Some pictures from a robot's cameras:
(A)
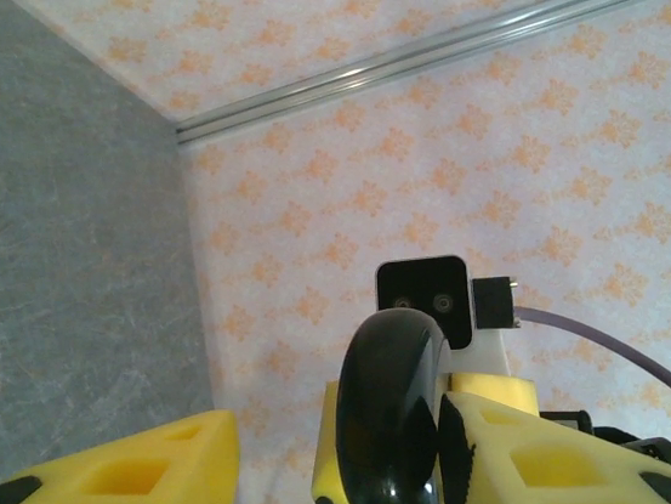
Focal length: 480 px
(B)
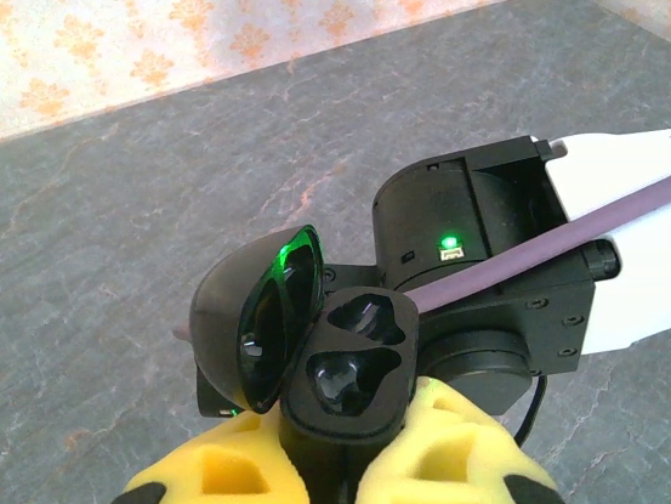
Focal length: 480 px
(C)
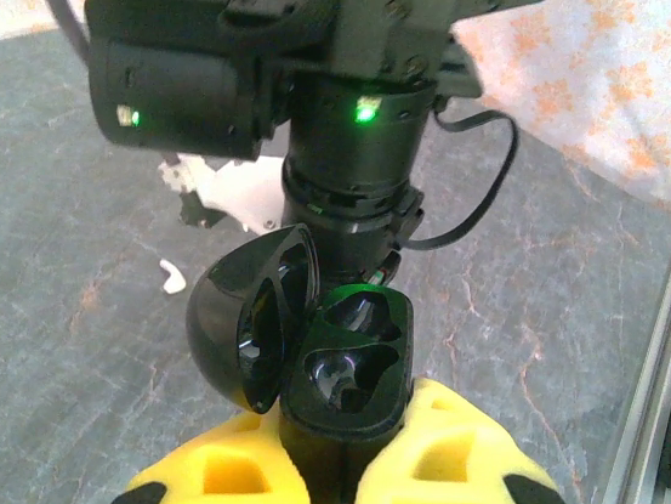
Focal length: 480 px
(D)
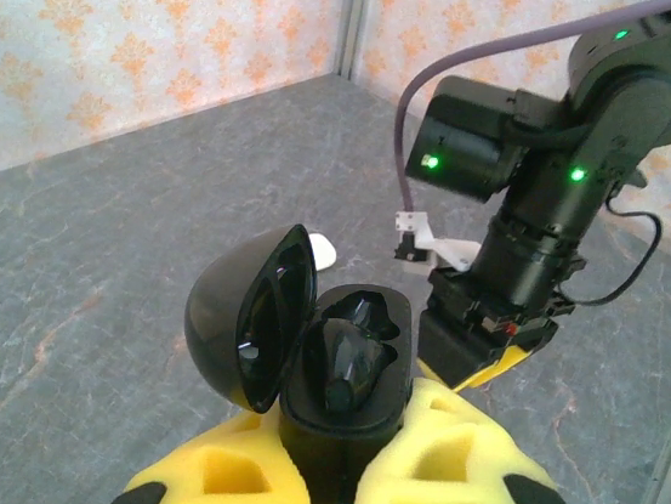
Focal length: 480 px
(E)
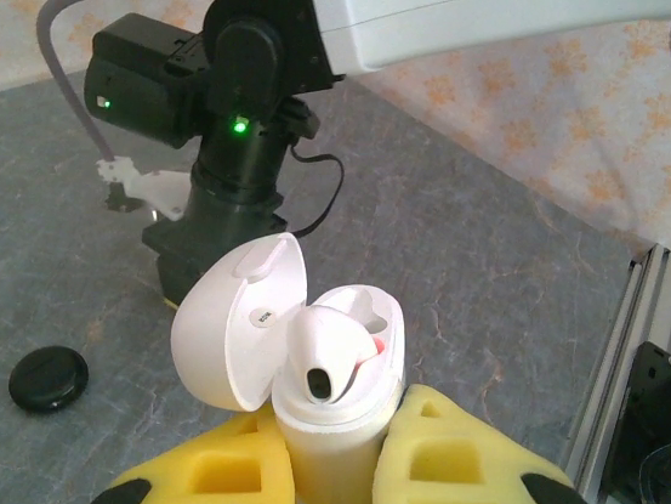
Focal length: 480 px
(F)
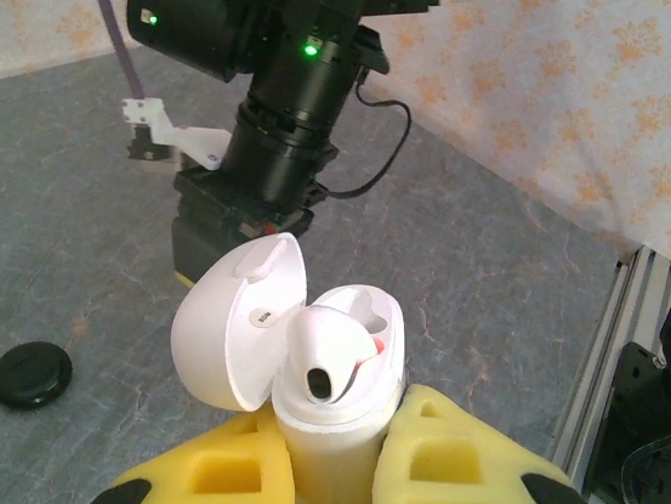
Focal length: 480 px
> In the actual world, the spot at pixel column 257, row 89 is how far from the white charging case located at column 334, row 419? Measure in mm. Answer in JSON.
{"result_mm": 233}
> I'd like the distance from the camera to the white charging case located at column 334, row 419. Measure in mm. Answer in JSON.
{"result_mm": 72}
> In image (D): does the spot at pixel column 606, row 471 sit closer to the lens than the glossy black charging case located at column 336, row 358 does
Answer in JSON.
{"result": false}
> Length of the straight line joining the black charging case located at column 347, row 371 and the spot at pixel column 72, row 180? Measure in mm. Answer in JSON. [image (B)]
{"result_mm": 584}
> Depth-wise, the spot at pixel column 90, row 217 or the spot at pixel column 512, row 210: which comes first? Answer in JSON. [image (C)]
{"result": "spot at pixel column 90, row 217"}
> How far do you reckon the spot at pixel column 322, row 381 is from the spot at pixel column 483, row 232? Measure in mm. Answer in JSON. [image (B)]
{"result_mm": 91}
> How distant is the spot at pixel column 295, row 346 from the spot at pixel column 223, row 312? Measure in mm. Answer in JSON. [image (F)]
{"result_mm": 12}
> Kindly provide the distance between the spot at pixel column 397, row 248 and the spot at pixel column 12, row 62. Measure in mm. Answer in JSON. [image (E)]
{"result_mm": 505}
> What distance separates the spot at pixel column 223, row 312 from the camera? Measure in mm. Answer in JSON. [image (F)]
{"result_mm": 74}
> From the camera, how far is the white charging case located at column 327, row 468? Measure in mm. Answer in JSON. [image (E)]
{"result_mm": 76}
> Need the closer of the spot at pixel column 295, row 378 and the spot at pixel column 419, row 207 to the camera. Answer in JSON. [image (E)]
{"result": "spot at pixel column 295, row 378"}
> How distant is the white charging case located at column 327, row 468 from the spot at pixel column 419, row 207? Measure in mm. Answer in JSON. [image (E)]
{"result_mm": 539}
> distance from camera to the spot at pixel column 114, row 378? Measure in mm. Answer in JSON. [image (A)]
{"result_mm": 499}
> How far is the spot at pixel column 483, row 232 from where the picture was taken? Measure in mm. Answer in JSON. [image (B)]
{"result_mm": 153}
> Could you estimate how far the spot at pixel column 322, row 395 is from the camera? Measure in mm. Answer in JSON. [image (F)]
{"result_mm": 72}
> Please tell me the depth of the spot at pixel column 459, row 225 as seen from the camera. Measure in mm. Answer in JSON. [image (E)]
{"result_mm": 594}
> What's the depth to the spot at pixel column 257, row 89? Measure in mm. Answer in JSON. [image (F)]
{"result_mm": 268}
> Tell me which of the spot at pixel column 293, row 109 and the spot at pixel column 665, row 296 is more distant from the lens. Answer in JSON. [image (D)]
{"result": "spot at pixel column 293, row 109"}
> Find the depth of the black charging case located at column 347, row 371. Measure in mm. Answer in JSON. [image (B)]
{"result_mm": 86}
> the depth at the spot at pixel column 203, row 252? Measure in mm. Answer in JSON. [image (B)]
{"result_mm": 496}
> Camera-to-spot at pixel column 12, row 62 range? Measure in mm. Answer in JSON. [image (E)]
{"result_mm": 555}
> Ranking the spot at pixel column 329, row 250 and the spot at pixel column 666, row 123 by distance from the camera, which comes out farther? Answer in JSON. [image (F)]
{"result": "spot at pixel column 666, row 123"}
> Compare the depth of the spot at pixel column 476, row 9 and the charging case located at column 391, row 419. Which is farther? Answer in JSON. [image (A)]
{"result": "spot at pixel column 476, row 9"}
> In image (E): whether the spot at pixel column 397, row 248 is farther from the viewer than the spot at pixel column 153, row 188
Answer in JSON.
{"result": true}
